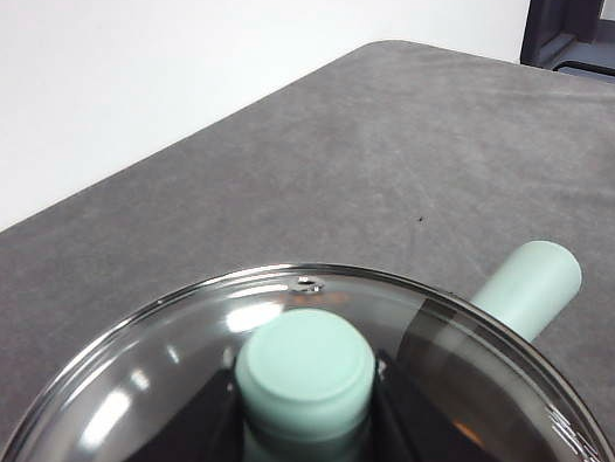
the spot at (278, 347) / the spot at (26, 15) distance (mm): 429
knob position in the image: (306, 367)
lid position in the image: (158, 372)
